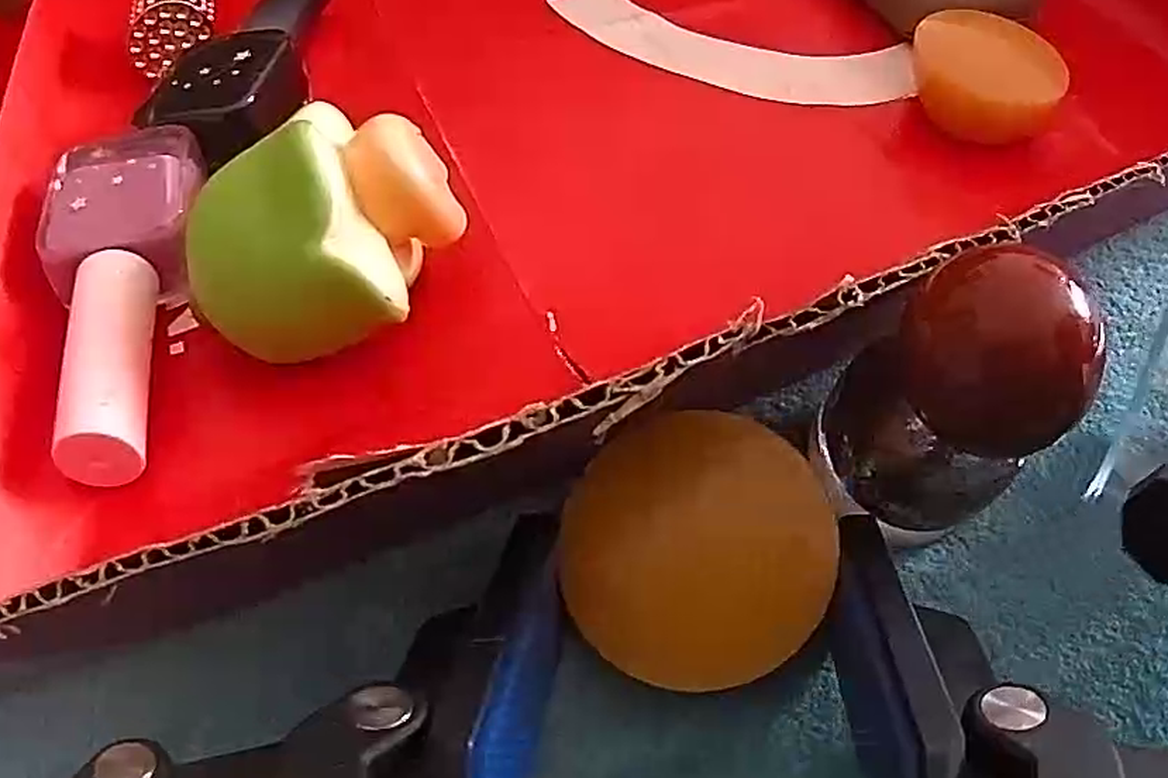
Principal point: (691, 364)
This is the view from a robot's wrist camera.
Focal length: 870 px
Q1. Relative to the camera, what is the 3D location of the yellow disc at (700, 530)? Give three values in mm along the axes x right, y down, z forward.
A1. (1, 26, 105)

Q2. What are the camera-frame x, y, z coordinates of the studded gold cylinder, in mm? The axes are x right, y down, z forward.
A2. (-136, -78, 189)

